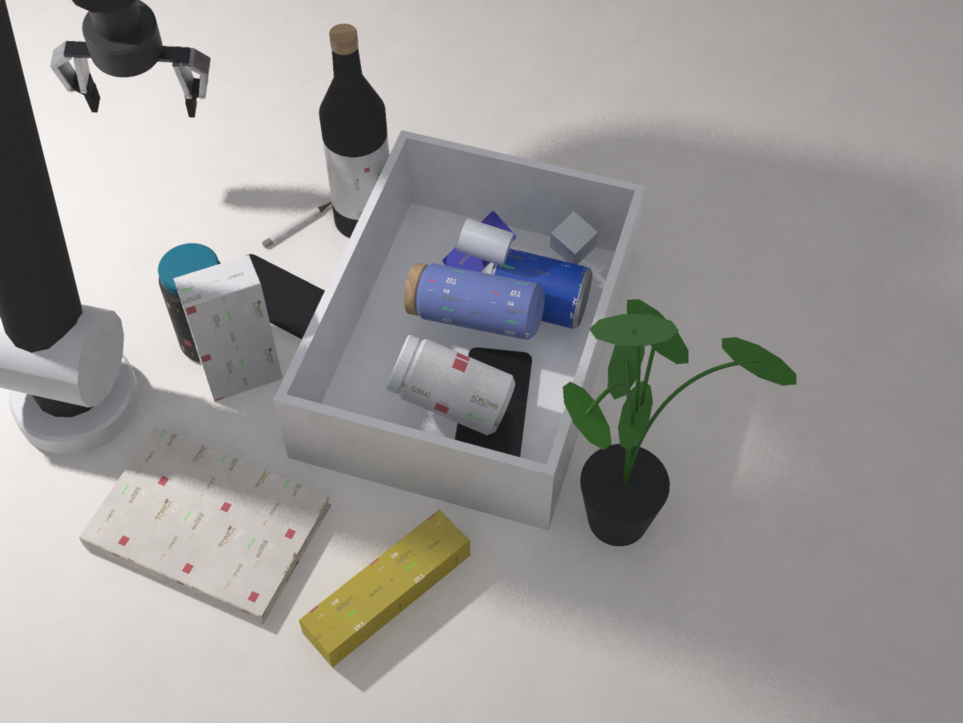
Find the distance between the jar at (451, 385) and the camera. 1.37 m.
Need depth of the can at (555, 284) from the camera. 1.47 m.
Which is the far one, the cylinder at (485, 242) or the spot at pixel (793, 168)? The spot at pixel (793, 168).
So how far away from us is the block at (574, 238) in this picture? 1.49 m.
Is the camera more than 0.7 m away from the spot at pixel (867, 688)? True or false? True.
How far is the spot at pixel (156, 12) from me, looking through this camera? 1.83 m.
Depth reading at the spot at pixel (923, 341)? 1.51 m.
